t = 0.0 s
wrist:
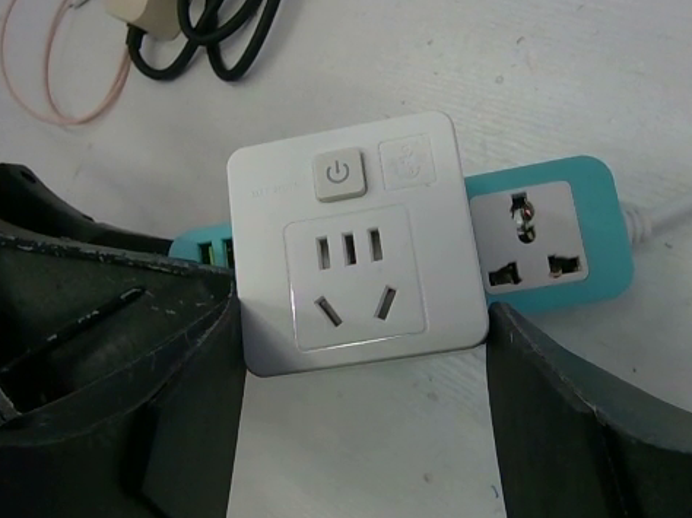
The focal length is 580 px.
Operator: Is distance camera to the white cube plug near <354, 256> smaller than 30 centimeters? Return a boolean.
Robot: true
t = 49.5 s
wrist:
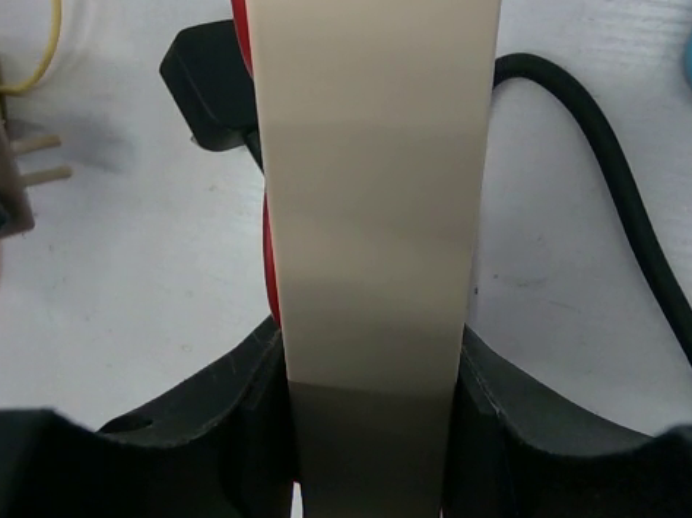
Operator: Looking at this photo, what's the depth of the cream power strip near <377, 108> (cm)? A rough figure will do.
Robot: 7 centimeters
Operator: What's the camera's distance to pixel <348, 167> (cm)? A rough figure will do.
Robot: 8 centimeters
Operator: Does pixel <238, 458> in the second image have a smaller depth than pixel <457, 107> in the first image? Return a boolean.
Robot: true
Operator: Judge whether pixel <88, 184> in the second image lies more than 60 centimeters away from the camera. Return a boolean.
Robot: false
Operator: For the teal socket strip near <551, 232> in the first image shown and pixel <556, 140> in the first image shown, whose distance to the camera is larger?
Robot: pixel <556, 140> in the first image shown
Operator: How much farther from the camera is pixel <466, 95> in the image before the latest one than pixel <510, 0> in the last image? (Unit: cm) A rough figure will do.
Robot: 10 centimeters
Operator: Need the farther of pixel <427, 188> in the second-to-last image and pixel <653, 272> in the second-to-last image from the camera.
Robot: pixel <653, 272> in the second-to-last image
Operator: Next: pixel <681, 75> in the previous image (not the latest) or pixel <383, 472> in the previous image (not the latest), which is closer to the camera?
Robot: pixel <681, 75> in the previous image (not the latest)
